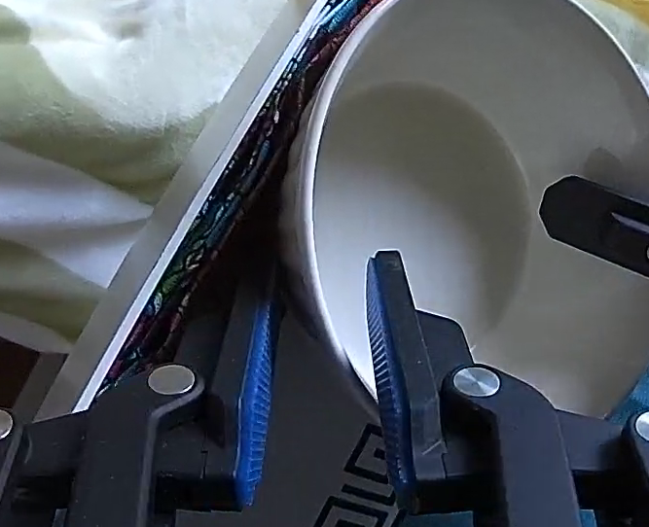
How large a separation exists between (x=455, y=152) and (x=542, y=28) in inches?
1.68

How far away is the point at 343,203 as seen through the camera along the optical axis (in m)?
0.149

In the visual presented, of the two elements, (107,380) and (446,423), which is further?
(107,380)

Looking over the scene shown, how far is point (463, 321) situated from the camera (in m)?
0.168

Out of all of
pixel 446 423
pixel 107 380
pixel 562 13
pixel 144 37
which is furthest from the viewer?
pixel 144 37

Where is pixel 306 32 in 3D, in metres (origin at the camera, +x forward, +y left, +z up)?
(0.116, 0.004, 0.047)

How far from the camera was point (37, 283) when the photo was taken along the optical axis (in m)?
0.316

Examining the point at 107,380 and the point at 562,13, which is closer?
the point at 107,380

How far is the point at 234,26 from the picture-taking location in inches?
12.11

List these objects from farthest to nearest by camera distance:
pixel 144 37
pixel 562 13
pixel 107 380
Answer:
pixel 144 37
pixel 562 13
pixel 107 380

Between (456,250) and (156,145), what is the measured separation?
183mm

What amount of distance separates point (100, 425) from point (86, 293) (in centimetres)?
27.6

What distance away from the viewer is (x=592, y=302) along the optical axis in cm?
16.0

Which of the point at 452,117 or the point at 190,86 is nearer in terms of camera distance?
the point at 452,117

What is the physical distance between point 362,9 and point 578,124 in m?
0.073

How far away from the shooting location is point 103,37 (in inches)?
11.27

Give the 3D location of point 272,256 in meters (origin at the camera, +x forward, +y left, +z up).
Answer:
(0.115, 0.010, 0.001)

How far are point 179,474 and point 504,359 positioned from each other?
11.5 cm

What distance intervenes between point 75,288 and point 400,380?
283 millimetres

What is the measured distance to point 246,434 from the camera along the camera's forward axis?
8.0cm

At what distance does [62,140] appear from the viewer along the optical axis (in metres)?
0.271

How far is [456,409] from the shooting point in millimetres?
80

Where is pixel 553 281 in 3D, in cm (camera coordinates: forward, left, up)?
(16.9, -6.7, -0.8)
